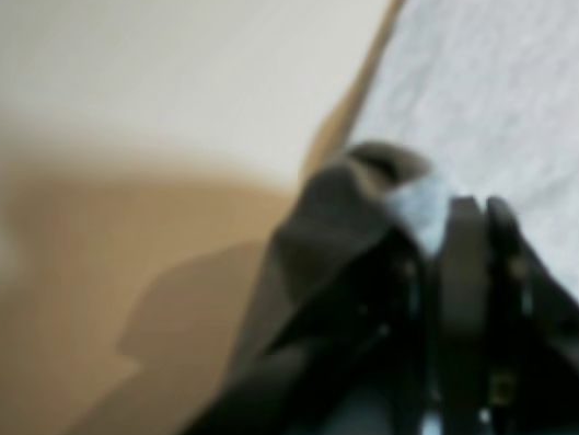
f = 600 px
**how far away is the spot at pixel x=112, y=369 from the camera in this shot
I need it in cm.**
Somewhere near 13.5 centimeters.

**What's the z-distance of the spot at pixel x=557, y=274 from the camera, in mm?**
155 millimeters, roughly.

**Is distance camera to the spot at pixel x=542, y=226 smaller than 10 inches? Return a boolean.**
true

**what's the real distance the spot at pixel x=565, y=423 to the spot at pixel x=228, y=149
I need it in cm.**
About 11.0 centimeters apart.

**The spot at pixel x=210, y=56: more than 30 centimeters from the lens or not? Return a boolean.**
false

